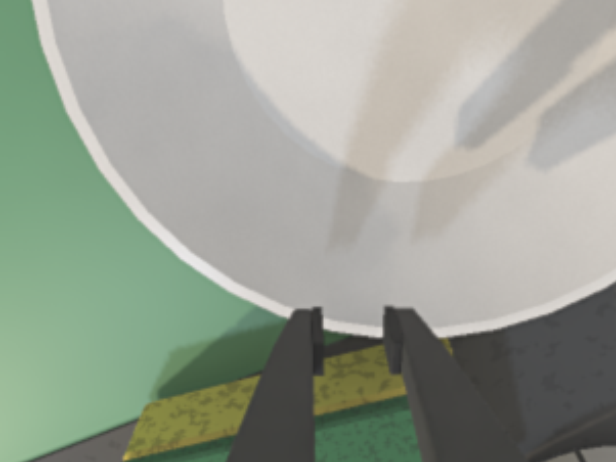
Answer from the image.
Q: So how far away from us is the plate seen at x=428, y=64 in this picture (cm)? Tell me briefly.
A: Approximately 14.5cm.
Q: What depth would a depth sensor at the camera report for the spot at pixel x=228, y=19 (cm)? Tell me briefly.
A: Estimated at 14.2cm.
Q: quick q: the spot at pixel x=502, y=344 under 8cm from the cam?
A: No
